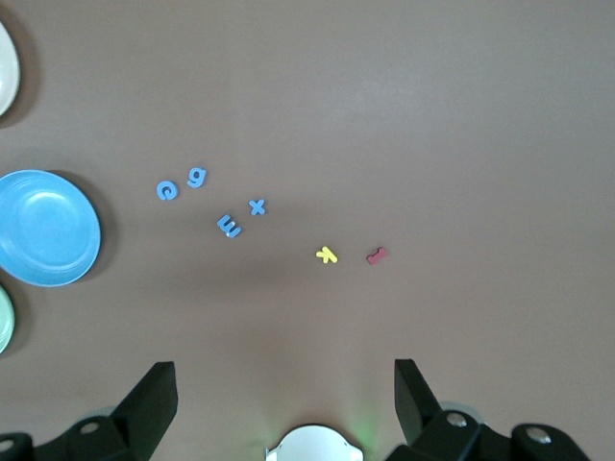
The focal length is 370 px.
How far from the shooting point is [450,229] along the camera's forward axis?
0.623 metres

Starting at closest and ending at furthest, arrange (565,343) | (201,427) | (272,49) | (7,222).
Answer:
(272,49) → (7,222) → (565,343) → (201,427)

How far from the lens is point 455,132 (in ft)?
1.923

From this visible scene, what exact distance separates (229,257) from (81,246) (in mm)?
255

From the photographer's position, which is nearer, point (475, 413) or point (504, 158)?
point (504, 158)

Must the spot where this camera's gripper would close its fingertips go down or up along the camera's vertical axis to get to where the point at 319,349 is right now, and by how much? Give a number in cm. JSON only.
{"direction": "down", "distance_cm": 15.4}

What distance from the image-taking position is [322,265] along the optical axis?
64.2 cm

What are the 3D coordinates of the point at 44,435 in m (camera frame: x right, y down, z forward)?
(-0.529, 0.407, 0.736)

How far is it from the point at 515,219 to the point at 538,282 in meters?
0.124

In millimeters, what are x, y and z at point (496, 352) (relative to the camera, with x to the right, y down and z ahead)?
(340, 221, 674)

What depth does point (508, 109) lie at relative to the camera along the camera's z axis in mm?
576

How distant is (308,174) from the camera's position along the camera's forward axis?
60.7cm

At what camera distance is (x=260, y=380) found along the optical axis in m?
0.697

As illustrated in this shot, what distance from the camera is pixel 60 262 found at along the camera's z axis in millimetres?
642

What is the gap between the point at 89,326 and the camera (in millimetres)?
680

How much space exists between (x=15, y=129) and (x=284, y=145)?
1.439ft

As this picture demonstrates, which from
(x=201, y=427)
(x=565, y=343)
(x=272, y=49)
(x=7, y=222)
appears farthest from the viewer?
(x=201, y=427)

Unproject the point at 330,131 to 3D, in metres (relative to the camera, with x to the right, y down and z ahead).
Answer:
(0.032, -0.160, 0.590)

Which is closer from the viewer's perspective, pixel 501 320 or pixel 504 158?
pixel 504 158

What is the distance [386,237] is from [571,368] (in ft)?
1.406

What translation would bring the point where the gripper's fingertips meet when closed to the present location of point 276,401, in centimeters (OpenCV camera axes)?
(-5.3, 26.5, 54.3)

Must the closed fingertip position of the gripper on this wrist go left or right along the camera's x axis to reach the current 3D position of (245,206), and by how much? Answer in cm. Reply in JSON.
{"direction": "left", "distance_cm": 9.6}

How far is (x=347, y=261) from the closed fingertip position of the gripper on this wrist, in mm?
482

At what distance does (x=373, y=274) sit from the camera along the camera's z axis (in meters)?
0.644

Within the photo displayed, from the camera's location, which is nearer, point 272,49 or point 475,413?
point 272,49

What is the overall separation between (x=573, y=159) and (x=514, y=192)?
10.2cm

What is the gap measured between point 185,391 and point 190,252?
279 millimetres
